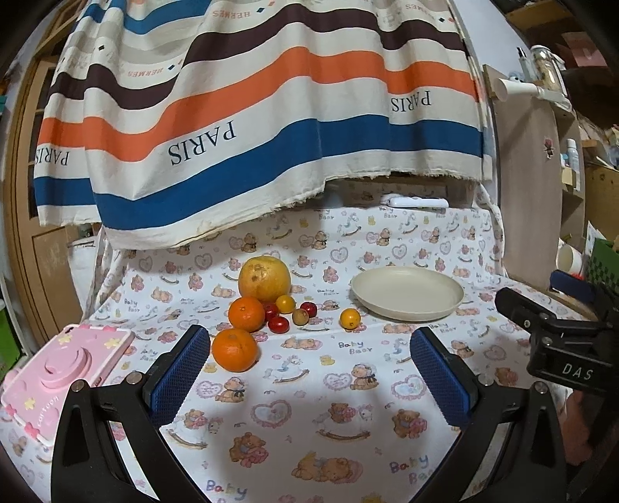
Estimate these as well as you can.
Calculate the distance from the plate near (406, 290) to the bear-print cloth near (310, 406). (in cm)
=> 28.9
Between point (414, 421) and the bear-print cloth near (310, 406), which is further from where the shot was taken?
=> bear-print cloth near (310, 406)
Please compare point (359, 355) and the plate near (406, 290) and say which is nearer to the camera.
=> point (359, 355)
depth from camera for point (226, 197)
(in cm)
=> 35.3
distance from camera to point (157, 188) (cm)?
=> 32.8
